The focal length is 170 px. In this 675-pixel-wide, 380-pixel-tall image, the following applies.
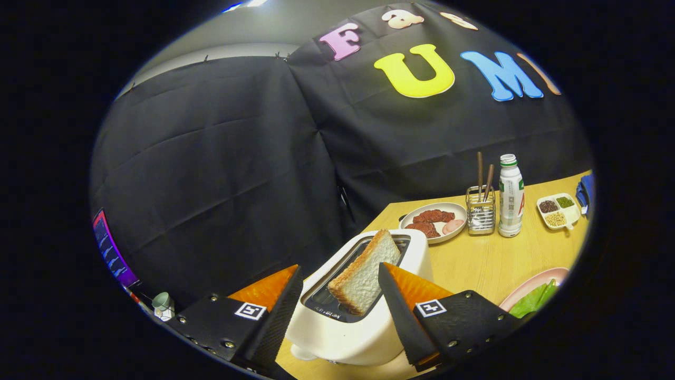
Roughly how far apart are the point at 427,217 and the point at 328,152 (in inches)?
26.30

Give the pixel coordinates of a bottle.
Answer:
(510,198)

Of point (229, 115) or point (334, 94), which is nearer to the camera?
point (229, 115)

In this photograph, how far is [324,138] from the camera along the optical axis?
35.66 inches

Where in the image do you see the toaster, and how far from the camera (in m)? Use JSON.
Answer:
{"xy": [364, 317], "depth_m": 0.101}

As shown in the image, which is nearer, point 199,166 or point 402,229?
point 402,229

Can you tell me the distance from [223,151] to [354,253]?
2.294ft

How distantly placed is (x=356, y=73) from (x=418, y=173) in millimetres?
629

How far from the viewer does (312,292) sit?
0.150 meters

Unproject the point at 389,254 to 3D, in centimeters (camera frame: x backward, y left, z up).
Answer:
(-17.4, -5.3, -7.2)

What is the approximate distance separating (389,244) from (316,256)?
2.396ft

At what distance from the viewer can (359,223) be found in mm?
1013

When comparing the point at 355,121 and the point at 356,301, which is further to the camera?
the point at 355,121

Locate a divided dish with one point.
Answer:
(557,209)

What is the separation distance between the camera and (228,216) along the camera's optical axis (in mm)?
582

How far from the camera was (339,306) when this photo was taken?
0.402 feet

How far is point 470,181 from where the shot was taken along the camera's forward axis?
1.777 ft

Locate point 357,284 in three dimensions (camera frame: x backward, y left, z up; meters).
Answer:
(-0.131, -0.014, -0.086)

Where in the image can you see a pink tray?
[530, 285]

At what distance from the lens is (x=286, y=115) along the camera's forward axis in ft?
2.553

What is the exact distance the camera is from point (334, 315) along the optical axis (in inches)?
4.38
